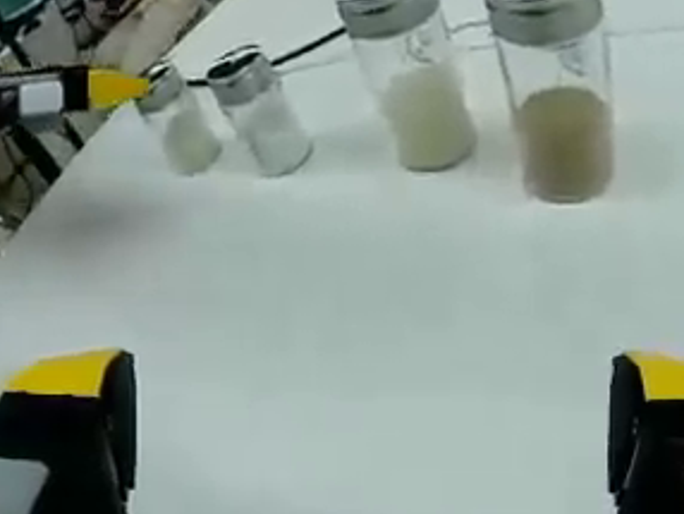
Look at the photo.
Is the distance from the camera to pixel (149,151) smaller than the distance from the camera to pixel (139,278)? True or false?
False
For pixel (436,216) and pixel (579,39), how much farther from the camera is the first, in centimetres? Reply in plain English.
The depth gap between pixel (579,39) and the farther pixel (436,216) is 10.5cm.
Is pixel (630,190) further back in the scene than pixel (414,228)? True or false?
False
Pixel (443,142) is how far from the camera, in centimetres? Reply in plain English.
The distance between the lens and pixel (443,142) is 29.6cm.
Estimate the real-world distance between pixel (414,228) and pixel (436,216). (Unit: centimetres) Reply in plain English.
Pixel (414,228) and pixel (436,216) sit about 1.4cm from each other.
